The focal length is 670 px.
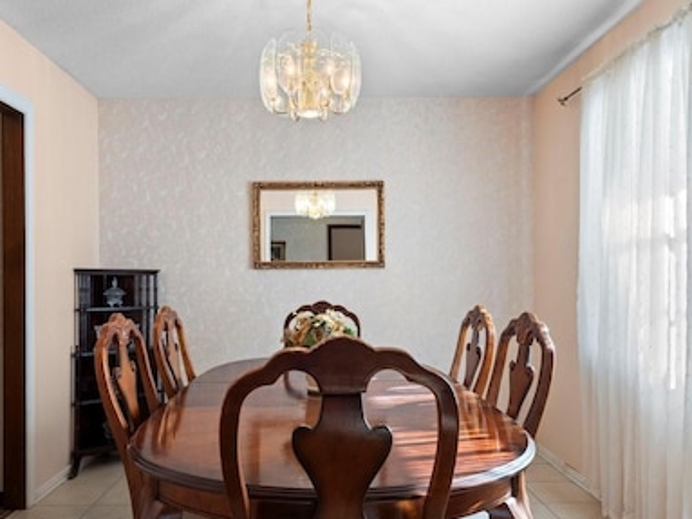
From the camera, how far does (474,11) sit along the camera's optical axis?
11.2 ft

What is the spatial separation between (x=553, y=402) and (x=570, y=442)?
349 millimetres

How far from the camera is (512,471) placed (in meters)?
1.54

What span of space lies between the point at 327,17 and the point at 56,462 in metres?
3.00

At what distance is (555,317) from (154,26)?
3.02 m

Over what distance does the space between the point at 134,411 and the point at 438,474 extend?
44.8 inches

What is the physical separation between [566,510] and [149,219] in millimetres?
3342

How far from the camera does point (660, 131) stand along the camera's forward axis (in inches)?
119

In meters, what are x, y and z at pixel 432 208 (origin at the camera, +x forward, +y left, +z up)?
(4.96, -0.63, 0.36)

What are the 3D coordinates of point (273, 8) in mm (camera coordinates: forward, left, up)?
(3307, 355, 1217)

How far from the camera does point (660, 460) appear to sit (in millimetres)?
2946

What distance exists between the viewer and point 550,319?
4588 mm

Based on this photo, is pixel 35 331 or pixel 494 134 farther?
pixel 494 134

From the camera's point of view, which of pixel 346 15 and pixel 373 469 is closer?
pixel 373 469

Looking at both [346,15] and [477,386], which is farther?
[346,15]

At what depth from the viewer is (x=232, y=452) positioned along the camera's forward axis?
49.9 inches

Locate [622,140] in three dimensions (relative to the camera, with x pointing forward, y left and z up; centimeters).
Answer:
(338, -135, 58)

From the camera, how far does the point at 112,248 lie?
192 inches

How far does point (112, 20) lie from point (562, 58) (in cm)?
262

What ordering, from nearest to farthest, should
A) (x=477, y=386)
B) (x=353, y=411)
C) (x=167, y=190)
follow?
(x=353, y=411) < (x=477, y=386) < (x=167, y=190)

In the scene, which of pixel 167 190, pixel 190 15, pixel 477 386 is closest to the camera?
pixel 477 386

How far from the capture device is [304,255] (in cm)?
490

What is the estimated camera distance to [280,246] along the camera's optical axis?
16.1 feet
